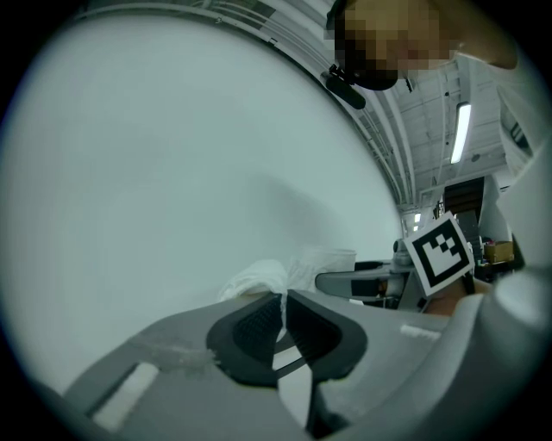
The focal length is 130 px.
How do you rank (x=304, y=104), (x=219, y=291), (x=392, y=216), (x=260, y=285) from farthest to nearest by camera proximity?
1. (x=392, y=216)
2. (x=304, y=104)
3. (x=219, y=291)
4. (x=260, y=285)

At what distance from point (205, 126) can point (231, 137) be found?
58 millimetres

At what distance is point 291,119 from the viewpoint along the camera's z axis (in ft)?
1.289

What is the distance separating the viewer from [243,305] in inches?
2.87

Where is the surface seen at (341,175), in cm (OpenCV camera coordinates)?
(29.0, -21.3, 54.0)

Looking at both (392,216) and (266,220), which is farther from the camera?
(392,216)

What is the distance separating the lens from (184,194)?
0.173 m

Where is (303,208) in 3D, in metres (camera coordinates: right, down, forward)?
(0.067, -0.036, 0.331)

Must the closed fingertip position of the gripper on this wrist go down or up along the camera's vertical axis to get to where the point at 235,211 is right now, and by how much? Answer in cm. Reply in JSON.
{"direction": "up", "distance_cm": 7.2}

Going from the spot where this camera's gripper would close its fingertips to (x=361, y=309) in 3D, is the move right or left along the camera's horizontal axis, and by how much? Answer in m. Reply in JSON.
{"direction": "right", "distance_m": 0.040}

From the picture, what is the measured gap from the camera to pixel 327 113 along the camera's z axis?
678 mm

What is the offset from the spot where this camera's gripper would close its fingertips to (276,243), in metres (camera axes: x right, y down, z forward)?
(-0.010, -0.010, 0.151)

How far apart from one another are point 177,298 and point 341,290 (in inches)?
8.77

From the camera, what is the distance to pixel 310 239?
12.85 inches

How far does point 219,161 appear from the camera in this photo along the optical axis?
216 mm

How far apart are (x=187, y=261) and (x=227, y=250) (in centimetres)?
6.3

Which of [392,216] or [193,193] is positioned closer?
[193,193]

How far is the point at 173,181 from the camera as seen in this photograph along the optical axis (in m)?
0.165

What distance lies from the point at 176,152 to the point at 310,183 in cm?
33.8

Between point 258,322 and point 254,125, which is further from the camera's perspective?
point 254,125

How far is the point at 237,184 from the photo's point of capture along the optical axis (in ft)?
0.760

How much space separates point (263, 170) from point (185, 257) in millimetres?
223

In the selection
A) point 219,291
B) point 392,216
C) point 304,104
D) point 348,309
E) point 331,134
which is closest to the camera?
point 348,309

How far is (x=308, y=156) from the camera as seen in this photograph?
0.399 m

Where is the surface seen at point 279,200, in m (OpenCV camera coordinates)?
(0.006, -0.048, 0.287)

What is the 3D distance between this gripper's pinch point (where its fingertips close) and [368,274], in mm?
98

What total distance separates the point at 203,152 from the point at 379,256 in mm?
1086
